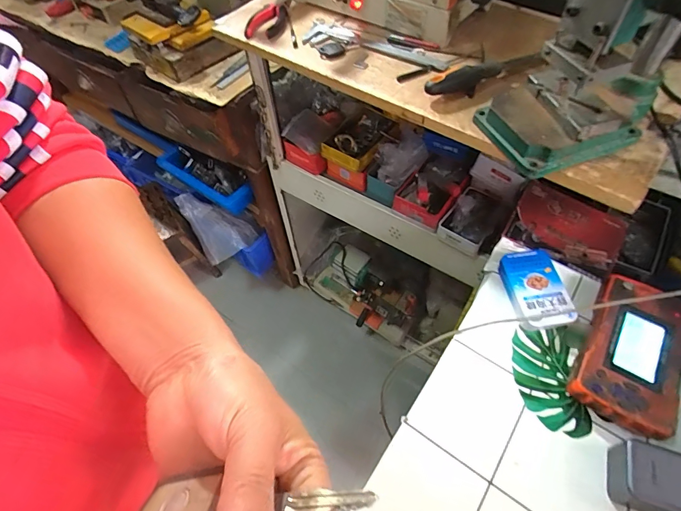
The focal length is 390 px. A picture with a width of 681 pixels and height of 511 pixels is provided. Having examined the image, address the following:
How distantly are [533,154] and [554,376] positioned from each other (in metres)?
0.253

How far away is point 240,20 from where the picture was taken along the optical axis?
635 mm

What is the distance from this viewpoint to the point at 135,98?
90.5 cm

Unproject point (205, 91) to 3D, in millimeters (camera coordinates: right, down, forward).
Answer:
(-259, -313, 750)

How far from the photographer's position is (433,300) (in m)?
1.138

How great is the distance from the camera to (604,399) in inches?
15.98

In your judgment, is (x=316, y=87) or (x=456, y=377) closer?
(x=456, y=377)

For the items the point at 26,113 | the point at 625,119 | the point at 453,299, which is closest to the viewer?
the point at 26,113

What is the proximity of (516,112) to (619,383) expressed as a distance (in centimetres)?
31.4

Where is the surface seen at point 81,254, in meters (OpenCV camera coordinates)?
(-0.148, -0.001, 0.223)

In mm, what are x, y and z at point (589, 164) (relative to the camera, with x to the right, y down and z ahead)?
(262, -95, 414)

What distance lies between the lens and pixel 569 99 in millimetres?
409

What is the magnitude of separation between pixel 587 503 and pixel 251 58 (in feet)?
2.562

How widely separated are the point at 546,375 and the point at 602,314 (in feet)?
0.314

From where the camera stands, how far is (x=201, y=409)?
0.170 m

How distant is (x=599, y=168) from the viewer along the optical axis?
41.4 cm

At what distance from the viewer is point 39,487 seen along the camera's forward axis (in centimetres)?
17.7

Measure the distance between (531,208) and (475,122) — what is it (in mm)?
302

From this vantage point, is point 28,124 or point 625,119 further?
point 625,119

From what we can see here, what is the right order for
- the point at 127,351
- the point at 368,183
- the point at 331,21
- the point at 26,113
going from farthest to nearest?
the point at 368,183
the point at 331,21
the point at 26,113
the point at 127,351

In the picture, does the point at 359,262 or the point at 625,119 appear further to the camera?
the point at 359,262

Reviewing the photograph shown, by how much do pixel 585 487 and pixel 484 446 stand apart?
9.9 cm

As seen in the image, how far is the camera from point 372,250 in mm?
1221
